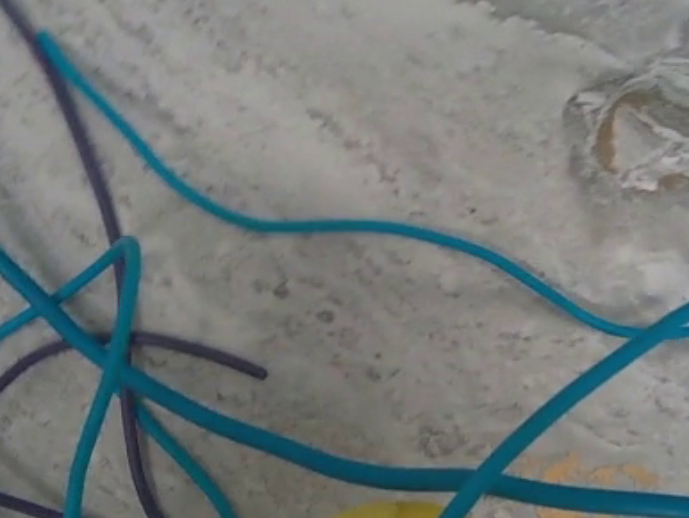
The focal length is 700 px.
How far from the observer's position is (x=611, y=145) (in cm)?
11.7

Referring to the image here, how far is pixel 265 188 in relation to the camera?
0.378ft

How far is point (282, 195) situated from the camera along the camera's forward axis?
4.54 inches

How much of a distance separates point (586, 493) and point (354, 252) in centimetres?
5.3

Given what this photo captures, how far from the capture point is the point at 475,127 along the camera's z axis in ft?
0.382

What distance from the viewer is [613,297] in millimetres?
116

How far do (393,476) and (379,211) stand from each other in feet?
0.141

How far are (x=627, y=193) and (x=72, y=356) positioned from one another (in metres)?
0.095

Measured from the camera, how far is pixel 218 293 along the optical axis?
0.114 metres

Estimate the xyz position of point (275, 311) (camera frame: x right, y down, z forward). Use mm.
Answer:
(-11, 9, 114)

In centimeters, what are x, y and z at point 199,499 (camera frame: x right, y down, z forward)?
(-2.3, 3.9, 11.3)

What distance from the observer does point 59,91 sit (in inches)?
4.53

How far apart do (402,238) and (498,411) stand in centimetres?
3.3

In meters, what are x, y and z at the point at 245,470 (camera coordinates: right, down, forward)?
(-0.016, 0.034, 0.113)

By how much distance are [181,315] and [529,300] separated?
57 millimetres

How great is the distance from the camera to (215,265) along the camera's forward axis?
0.376 feet

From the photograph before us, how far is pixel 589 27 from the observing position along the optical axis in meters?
0.118
